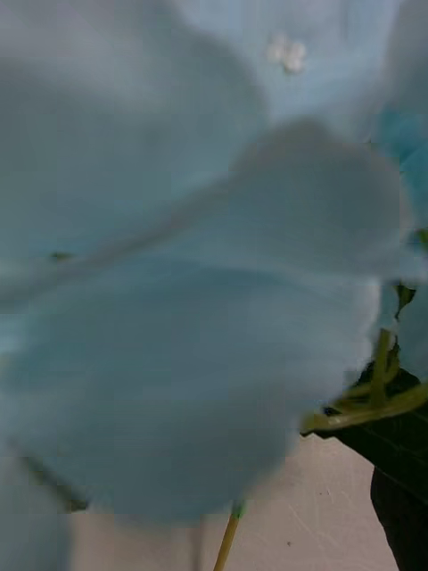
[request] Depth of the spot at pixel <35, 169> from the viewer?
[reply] 9 centimetres
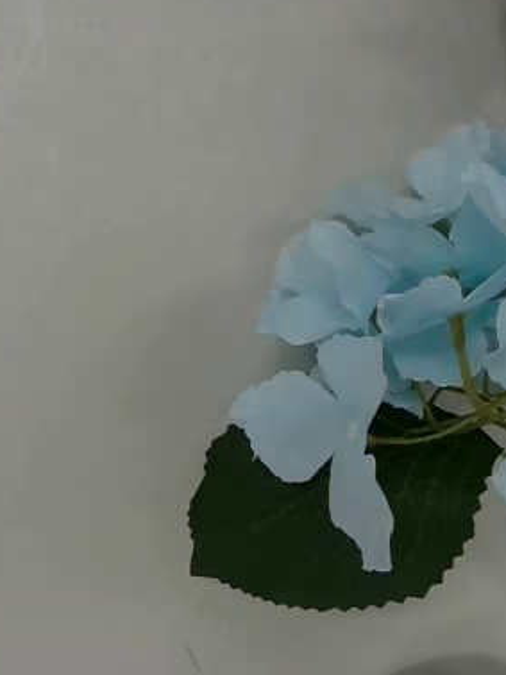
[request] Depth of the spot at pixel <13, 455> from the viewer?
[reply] 24 centimetres
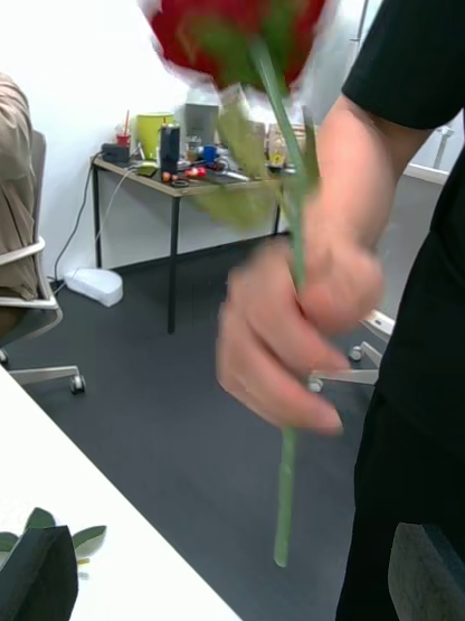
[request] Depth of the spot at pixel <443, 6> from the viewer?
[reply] 33 centimetres
